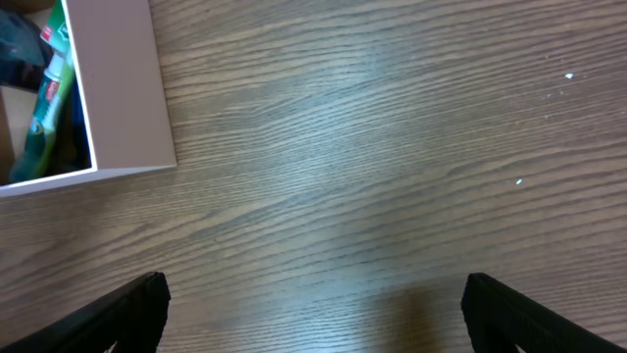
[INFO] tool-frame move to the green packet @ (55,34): 0.238 metres to the left, 0.068 metres up and 0.245 metres forward
